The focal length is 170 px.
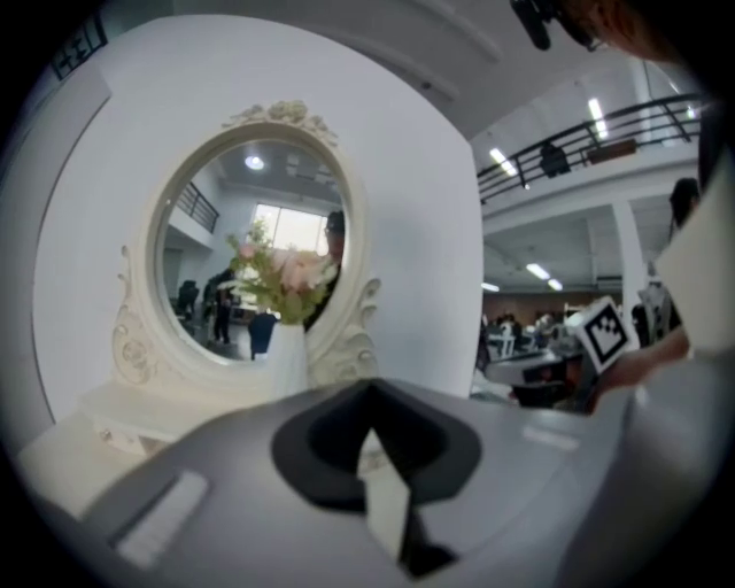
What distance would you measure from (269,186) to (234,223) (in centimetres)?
12.1

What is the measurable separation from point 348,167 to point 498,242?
3541mm

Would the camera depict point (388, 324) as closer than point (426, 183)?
Yes

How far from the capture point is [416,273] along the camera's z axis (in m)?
0.503

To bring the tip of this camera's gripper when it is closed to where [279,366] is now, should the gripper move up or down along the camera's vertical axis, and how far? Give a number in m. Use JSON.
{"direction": "down", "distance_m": 0.058}

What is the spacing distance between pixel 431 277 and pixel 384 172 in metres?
0.356

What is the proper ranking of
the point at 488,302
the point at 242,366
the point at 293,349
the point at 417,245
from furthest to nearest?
the point at 488,302, the point at 417,245, the point at 242,366, the point at 293,349

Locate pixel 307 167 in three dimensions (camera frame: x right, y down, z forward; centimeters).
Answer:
(-15.8, -32.7, 37.2)

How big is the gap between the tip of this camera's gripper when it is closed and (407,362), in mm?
422

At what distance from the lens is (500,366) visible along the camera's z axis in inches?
7.00

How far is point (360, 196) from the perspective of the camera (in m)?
0.379

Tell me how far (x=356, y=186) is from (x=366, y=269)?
20.4 centimetres

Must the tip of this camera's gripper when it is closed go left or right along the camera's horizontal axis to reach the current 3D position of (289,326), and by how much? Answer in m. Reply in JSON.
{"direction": "left", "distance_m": 0.130}

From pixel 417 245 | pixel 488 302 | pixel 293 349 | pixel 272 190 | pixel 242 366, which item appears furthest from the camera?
pixel 488 302

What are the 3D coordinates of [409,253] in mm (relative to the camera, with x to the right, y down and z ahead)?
(119, -120, 493)

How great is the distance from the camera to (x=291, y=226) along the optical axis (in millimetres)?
364

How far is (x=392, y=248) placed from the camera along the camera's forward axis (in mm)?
469

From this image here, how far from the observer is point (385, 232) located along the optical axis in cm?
46.1

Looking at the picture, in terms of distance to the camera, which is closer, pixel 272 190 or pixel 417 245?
pixel 272 190

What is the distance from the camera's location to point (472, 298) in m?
0.620

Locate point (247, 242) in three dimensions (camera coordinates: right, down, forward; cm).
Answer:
(-18.2, -7.7, 22.2)

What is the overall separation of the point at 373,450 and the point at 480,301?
0.652 m

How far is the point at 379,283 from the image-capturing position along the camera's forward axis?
0.398m

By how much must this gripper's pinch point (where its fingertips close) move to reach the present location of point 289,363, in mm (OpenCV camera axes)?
(-129, 53, 131)

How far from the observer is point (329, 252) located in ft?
1.280

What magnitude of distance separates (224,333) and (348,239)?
0.347 m
